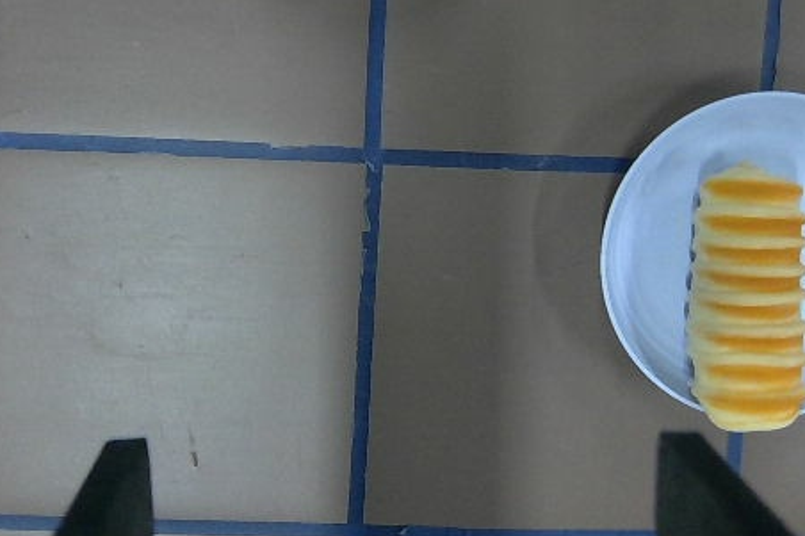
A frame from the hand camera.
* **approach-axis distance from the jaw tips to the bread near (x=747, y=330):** 30.3cm.
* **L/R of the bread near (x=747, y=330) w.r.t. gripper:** Right.
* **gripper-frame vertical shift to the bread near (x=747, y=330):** Down: 7.6cm.
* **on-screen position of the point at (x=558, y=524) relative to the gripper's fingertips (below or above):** Below.
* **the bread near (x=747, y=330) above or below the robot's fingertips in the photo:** Above.
